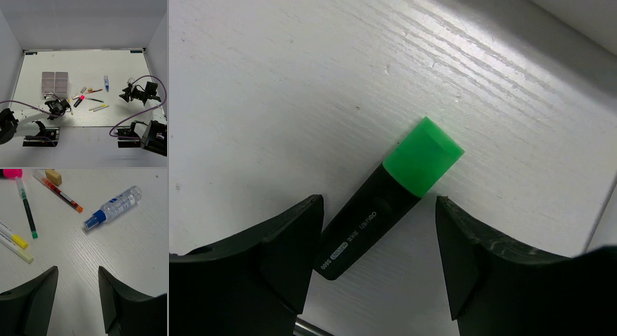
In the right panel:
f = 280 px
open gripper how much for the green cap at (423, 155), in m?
Best guess: 0.033 metres.
